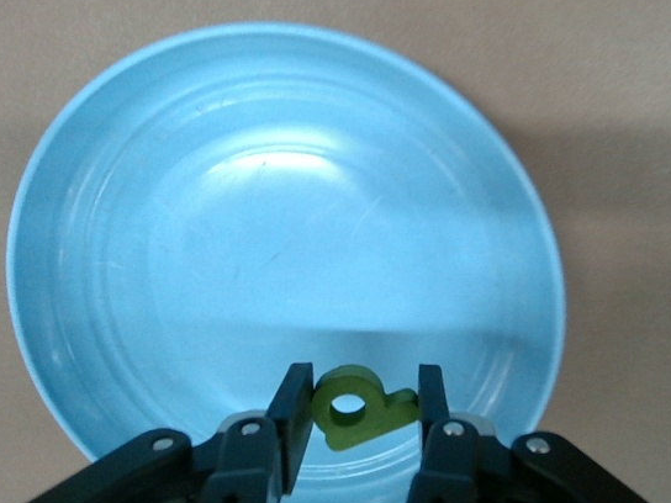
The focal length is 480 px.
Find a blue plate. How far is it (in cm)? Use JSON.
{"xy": [243, 175], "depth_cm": 18.0}
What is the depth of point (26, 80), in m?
0.182
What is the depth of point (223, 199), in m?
0.183
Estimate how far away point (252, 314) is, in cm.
19.2
